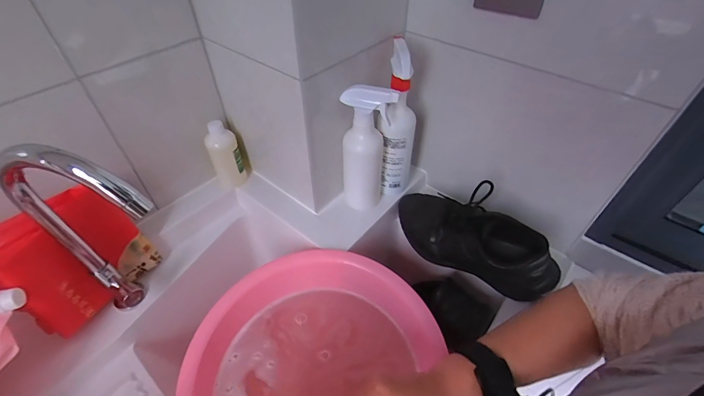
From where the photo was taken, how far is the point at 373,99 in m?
0.491

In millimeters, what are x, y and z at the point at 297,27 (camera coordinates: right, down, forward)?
(-63, -199, 393)

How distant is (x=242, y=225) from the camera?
0.684 metres

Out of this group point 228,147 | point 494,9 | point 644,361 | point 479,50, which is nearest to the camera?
point 644,361

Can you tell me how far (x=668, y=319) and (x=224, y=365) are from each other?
535 millimetres

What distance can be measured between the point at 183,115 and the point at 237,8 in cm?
25.9

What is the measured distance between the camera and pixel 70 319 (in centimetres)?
47.2

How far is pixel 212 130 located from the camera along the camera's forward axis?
60.7 cm

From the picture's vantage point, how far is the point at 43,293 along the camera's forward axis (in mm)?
432

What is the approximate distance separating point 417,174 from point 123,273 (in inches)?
22.22

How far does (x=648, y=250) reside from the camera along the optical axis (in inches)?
23.27

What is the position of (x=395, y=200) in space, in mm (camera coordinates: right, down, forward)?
(86, 4, 670)

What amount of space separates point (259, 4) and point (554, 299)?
508mm

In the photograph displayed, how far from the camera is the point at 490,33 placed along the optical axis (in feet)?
1.545

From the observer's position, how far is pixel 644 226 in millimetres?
576

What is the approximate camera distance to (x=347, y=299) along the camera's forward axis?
58.8 cm

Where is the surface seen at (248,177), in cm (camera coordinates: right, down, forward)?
(-21.6, -4.4, 70.5)

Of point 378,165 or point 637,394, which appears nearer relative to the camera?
point 637,394

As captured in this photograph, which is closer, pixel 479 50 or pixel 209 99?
pixel 479 50

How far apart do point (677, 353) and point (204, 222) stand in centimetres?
65.6

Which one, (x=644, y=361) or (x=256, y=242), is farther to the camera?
(x=256, y=242)

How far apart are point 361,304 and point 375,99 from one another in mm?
341

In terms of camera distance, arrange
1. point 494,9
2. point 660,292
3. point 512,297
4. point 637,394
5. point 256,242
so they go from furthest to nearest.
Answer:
point 256,242
point 512,297
point 494,9
point 660,292
point 637,394
